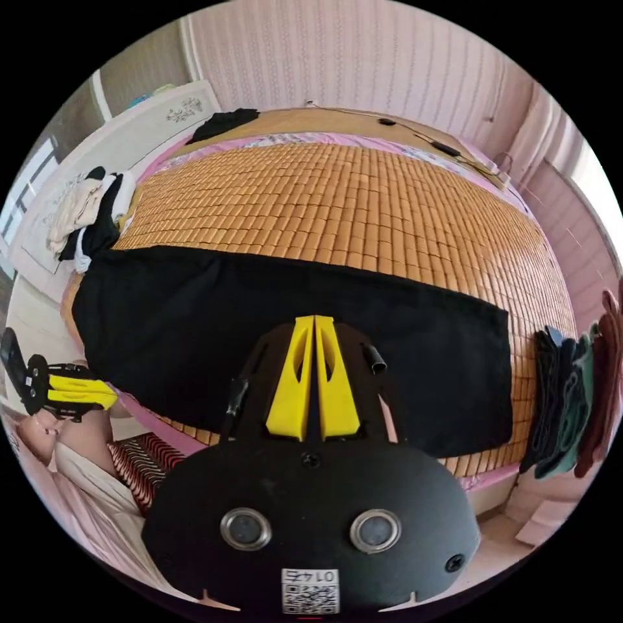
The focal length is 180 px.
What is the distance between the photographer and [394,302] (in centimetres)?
26.8

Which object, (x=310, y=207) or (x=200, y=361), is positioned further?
(x=310, y=207)

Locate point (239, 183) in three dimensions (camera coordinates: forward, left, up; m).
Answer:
(0.448, 0.230, 0.415)

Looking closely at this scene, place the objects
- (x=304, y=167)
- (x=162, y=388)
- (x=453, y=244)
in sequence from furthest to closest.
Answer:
1. (x=304, y=167)
2. (x=453, y=244)
3. (x=162, y=388)

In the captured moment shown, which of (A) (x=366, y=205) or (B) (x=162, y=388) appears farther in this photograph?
(A) (x=366, y=205)

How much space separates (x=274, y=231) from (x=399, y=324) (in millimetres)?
303

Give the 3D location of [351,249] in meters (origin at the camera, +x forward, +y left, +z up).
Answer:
(0.317, -0.070, 0.125)

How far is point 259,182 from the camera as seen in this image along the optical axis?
0.441 meters

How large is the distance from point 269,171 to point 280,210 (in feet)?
0.771

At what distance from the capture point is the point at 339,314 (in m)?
0.268

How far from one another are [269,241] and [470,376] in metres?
0.446

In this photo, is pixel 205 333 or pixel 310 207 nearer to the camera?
pixel 205 333

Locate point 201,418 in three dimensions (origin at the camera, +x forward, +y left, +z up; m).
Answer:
(0.222, 0.171, -0.155)

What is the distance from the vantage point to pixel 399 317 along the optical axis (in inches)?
10.27

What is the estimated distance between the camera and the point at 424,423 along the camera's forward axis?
20.7cm

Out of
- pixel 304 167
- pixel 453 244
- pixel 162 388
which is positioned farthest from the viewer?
pixel 304 167

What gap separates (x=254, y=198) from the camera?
407 millimetres

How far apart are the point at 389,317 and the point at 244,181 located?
56.6cm

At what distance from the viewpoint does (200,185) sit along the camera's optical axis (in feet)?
1.549

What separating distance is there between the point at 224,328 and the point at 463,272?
46.0 centimetres

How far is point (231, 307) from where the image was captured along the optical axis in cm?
28.0

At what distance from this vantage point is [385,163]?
45.5cm

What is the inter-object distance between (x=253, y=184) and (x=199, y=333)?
0.451 metres
